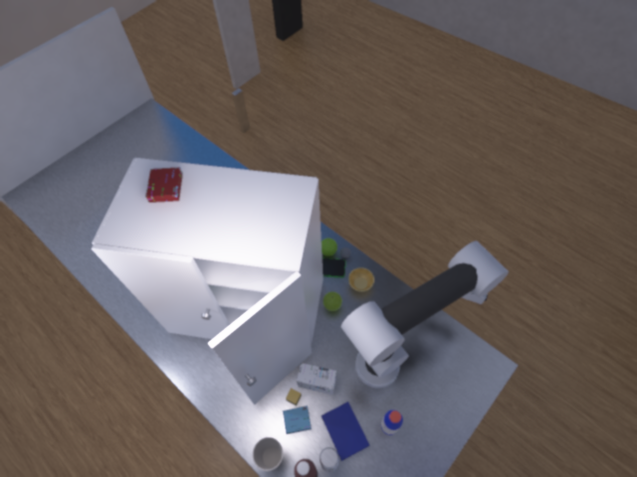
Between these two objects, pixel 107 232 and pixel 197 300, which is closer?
pixel 107 232

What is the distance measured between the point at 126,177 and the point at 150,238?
0.699 ft

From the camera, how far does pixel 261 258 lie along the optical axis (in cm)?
102.3

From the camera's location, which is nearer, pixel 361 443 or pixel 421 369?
pixel 361 443

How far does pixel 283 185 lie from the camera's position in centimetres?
113.2

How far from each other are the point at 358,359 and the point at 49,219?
53.38 inches

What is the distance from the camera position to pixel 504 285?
255.1 centimetres

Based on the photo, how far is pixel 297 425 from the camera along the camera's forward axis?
1.350 m

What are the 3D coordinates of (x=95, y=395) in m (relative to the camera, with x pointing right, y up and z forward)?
(-1.147, -0.805, 2.300)

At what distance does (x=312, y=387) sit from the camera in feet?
4.563

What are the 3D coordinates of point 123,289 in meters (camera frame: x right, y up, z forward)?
(-0.710, -0.187, 1.636)

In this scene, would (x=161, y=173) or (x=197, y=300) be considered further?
(x=197, y=300)

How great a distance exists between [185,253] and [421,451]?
35.61 inches

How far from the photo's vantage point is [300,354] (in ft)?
4.591

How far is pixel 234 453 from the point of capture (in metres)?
2.138

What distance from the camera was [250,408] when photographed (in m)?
1.406

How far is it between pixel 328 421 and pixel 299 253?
618 millimetres
